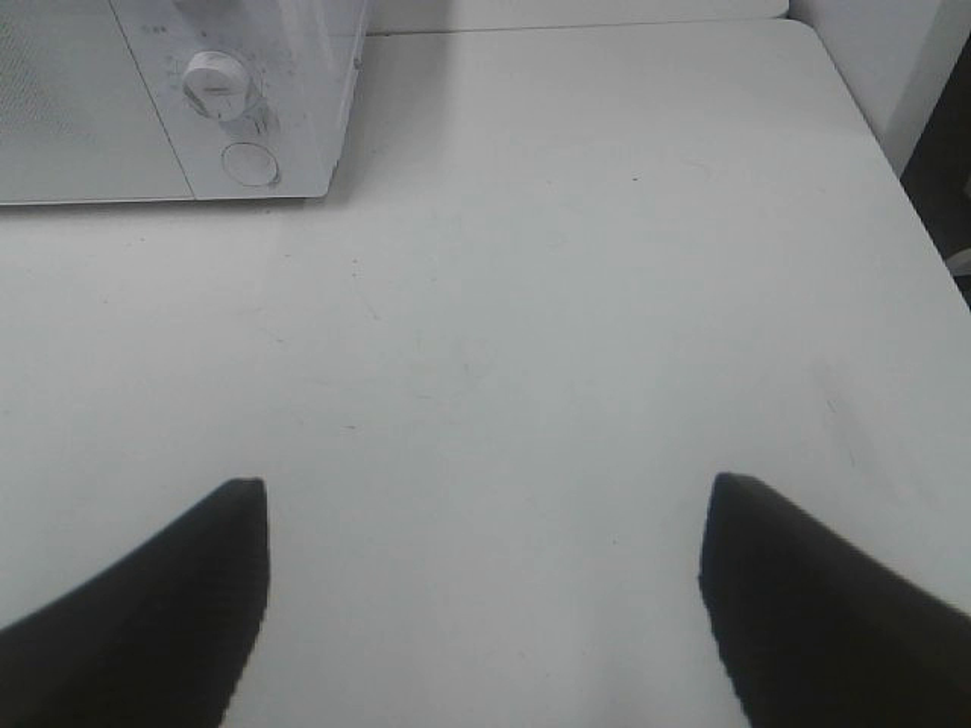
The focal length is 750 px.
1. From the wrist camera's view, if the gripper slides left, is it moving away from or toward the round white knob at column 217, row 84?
Toward
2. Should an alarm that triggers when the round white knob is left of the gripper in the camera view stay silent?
No
